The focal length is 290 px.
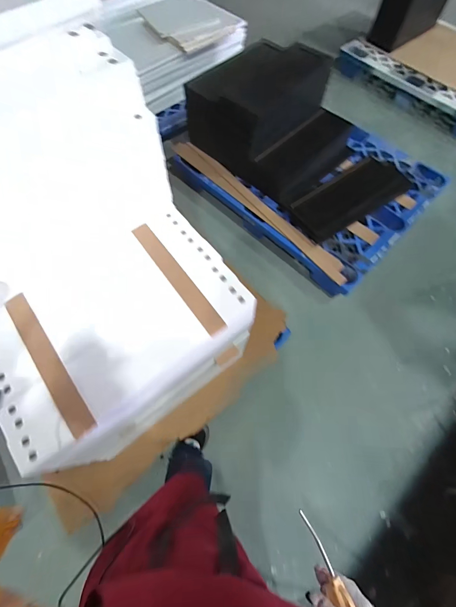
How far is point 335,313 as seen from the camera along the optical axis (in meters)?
1.385

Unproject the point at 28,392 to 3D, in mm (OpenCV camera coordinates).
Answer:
(-408, 181, 596)

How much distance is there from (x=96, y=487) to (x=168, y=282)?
66.9cm

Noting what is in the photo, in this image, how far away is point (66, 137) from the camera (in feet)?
2.006

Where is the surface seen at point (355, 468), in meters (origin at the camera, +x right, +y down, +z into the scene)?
(0.487, 0.632, 1.119)

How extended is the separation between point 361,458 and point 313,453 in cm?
18.6

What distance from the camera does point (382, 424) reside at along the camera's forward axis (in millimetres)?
1168

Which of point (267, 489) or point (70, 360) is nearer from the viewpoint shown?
point (70, 360)

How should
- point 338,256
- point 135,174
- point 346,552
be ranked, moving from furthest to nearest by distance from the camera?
point 338,256
point 346,552
point 135,174

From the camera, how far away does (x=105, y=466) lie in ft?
2.962

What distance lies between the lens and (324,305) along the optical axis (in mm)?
1419

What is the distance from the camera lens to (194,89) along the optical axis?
4.561 ft

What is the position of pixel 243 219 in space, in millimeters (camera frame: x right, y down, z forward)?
(84, -455, 1577)

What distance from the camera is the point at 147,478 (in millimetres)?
1051

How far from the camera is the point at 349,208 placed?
143.2cm

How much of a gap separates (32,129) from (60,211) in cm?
17.2

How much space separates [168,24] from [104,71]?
5.218ft

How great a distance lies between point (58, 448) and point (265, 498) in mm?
819

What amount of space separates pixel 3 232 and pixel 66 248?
128 millimetres

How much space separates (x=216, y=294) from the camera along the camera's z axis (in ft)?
2.282

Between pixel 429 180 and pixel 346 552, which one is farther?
pixel 429 180

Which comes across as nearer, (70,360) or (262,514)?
(70,360)

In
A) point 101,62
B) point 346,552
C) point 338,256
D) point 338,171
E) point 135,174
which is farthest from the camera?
point 338,171
